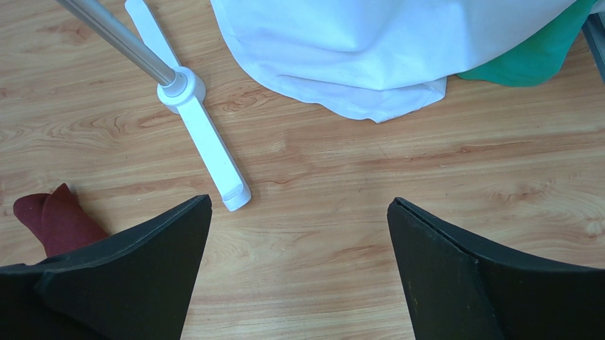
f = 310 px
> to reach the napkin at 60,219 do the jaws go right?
Nope
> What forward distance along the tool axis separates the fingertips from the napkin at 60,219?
4.5 in
